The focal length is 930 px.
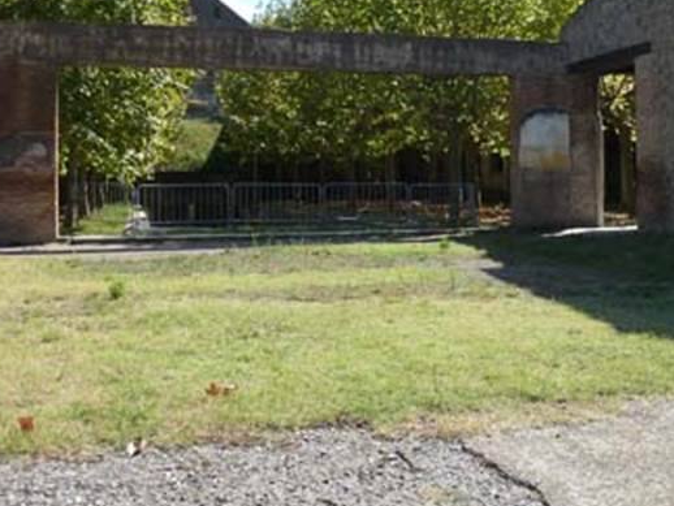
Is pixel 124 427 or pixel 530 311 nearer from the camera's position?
pixel 124 427

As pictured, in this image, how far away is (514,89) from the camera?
20059 millimetres

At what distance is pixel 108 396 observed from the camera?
5.35 metres

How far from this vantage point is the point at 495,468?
4.05 m

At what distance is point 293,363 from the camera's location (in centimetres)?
616

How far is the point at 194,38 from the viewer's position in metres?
18.1

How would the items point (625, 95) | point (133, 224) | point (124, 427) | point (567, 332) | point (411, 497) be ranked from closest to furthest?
point (411, 497), point (124, 427), point (567, 332), point (133, 224), point (625, 95)

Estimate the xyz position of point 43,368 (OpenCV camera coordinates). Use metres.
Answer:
(-1.85, 0.72, 6.18)

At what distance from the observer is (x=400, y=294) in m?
9.95

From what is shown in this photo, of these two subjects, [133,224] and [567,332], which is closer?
[567,332]

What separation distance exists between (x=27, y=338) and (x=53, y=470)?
3457 millimetres

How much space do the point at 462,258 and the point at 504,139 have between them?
1455 centimetres

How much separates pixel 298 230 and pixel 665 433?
17171 mm

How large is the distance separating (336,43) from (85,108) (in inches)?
281

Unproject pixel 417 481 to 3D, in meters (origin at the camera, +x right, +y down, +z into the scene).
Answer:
(0.34, 0.94, 3.92)

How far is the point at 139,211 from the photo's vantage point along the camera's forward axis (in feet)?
83.5

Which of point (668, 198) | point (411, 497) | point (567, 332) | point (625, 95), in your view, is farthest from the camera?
point (625, 95)

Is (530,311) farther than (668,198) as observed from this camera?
No

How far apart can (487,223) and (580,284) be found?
50.8 ft

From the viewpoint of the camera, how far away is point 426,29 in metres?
24.3

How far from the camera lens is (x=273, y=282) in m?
11.2

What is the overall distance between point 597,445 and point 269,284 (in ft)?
23.1

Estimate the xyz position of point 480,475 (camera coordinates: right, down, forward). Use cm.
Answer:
(61, 93, 397)
